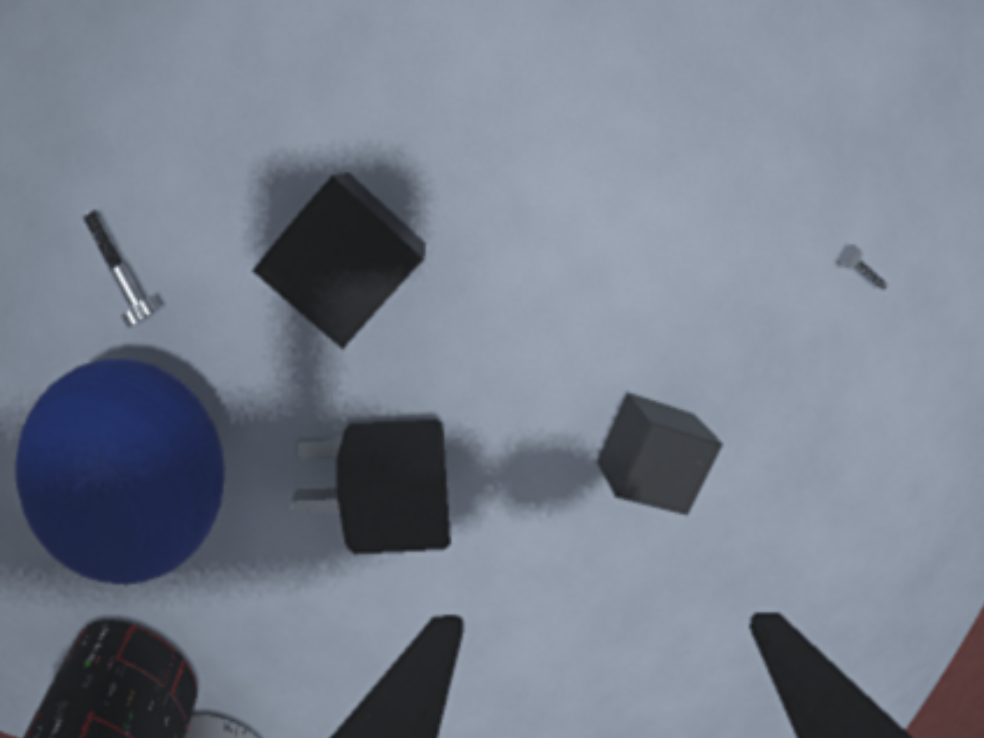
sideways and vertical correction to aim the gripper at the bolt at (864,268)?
Right 10.9 centimetres / up 7.8 centimetres.

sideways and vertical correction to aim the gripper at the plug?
Left 6.5 centimetres / up 1.2 centimetres.

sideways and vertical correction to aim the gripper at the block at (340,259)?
Left 7.3 centimetres / up 8.0 centimetres.

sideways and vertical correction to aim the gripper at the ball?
Left 13.2 centimetres / up 2.8 centimetres.

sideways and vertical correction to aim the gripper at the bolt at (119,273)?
Left 15.9 centimetres / up 8.1 centimetres.

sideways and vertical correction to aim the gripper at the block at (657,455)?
Right 2.2 centimetres / up 1.2 centimetres.

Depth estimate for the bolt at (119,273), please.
About 18.1 centimetres.

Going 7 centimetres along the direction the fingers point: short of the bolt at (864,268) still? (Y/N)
Y.

